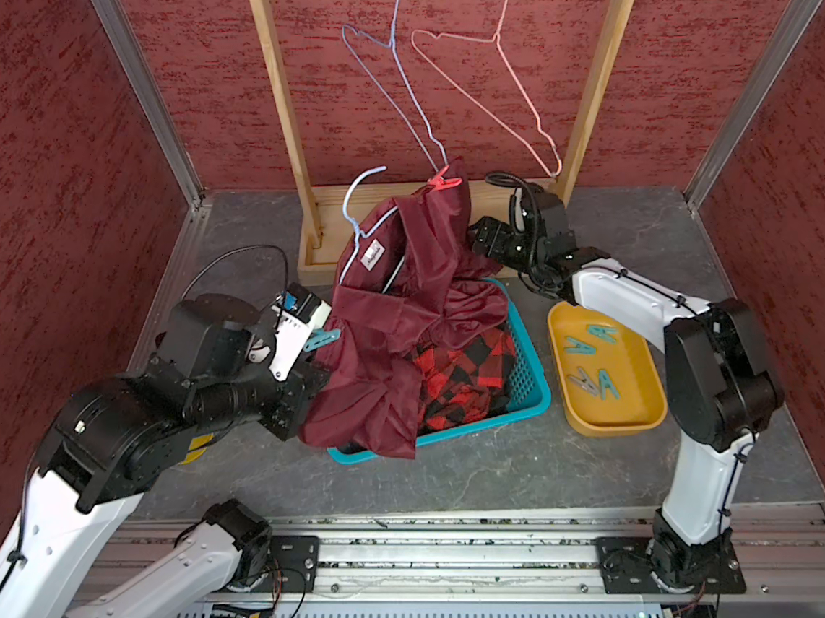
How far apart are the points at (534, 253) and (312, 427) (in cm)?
38.9
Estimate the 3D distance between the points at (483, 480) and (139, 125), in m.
0.931
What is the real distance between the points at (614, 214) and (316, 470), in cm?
83.0
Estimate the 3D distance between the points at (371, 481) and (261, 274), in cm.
48.6
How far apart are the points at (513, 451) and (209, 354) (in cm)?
59.7
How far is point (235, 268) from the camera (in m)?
1.107
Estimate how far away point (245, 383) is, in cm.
49.4
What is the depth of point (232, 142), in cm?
116.1
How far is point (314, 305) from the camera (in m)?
0.540
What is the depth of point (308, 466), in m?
0.847
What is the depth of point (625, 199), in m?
1.231
